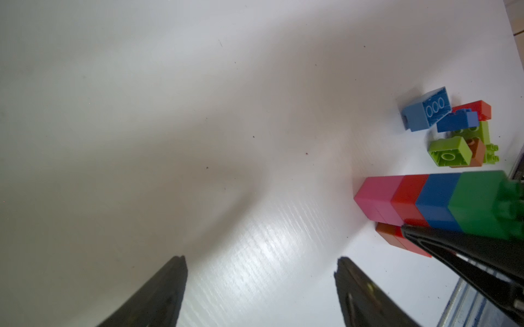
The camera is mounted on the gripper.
Prompt: Which is closer to the end-of-arm tool, the lime brick at (x=449, y=151) or the lego tower at (x=425, y=198)?
Options: the lego tower | the lime brick
Response: the lego tower

Prompt: Which is closer to the end-of-arm tool, the low red brick at (x=411, y=244) or the long blue brick at (x=425, y=113)?
Options: the low red brick | the long blue brick
Response: the low red brick

